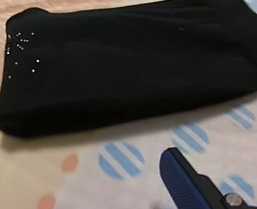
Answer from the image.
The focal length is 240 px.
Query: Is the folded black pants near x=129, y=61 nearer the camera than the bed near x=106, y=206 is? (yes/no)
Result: no
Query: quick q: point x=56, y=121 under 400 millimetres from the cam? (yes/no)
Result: yes
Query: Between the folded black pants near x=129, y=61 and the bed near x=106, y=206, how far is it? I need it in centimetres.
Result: about 10.9 centimetres
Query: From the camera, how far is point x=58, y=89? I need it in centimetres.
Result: about 15.3 centimetres
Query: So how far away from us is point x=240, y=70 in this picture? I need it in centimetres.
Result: about 21.4 centimetres
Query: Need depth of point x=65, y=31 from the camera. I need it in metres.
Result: about 0.205 metres
